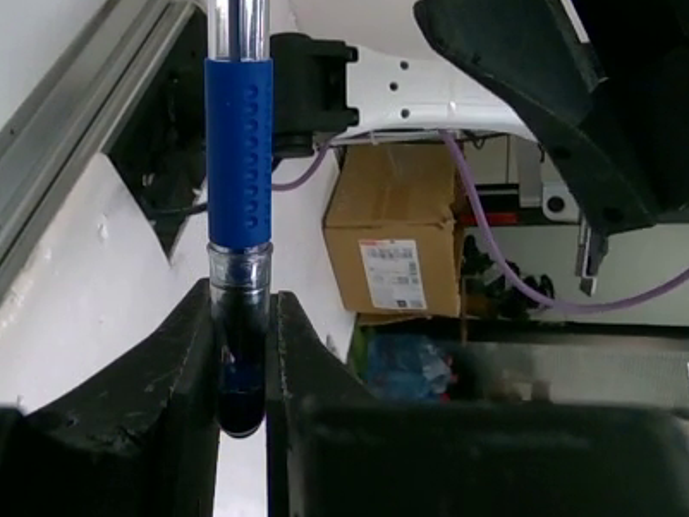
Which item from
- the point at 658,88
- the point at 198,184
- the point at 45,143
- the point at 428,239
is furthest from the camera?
the point at 428,239

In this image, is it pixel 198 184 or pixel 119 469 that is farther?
pixel 198 184

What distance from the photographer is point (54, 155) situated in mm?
417

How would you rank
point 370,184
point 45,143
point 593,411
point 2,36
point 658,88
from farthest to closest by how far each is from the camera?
1. point 370,184
2. point 45,143
3. point 2,36
4. point 658,88
5. point 593,411

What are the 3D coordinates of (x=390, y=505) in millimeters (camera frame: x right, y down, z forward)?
(2, 11, 32)

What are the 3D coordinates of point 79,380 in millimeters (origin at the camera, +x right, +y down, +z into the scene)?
(-174, 81, 433)

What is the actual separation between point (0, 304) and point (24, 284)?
0.021 m

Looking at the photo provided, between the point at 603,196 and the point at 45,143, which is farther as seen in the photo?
the point at 45,143

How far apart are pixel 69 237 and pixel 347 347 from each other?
2.096 feet

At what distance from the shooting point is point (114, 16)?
0.480 meters

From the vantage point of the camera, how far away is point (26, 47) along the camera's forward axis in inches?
15.31

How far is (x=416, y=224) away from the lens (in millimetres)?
865

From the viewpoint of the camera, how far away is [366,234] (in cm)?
89.1

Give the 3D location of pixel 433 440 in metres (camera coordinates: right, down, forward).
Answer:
(0.004, 0.009, 0.034)

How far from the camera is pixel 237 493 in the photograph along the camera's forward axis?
2.201 feet

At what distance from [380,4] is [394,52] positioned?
6.6 cm

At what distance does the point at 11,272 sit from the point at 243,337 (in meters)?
0.316

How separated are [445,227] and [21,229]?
56.0 cm

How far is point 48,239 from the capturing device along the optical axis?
40.1 cm

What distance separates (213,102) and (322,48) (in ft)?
1.271

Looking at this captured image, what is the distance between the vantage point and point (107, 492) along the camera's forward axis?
4.9 cm

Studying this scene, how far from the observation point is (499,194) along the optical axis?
3.400ft

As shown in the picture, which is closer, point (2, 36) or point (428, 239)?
point (2, 36)
